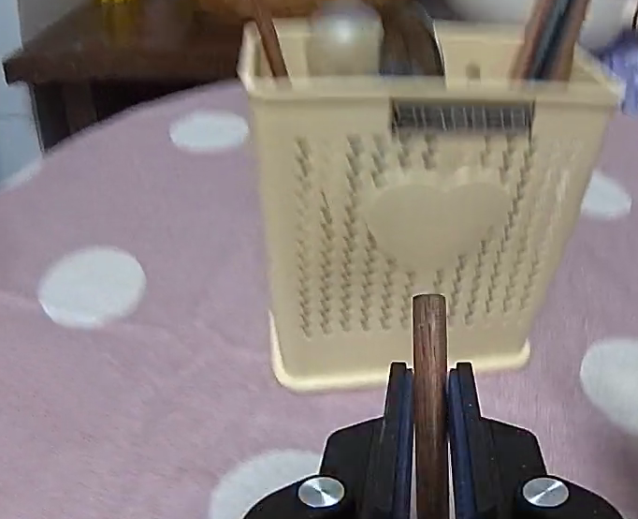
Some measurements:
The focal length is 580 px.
Operator: So how much further back is the holder seen at 427,227 than the chopstick seen at 429,470, then in centimeters?
Robot: 11.1
Operator: Tell me the distance from the viewpoint to the table seen at 72,405. I need it in centimeters.
Robot: 26.5
Operator: Figure out whether the surface at 93,454 or the surface at 137,37 is nearer the camera.
Robot: surface at 93,454
Operator: How distant is the chopstick seen at 429,470 from the surface at 581,303 in centimeters?
Robot: 25.0
Operator: From where this photo was taken, how far away is the surface at 263,155 in centimeters?
Robot: 19.6
Operator: What distance is there between the holder seen at 427,227 and the table seen at 72,405 in centimeters?
Robot: 19.3
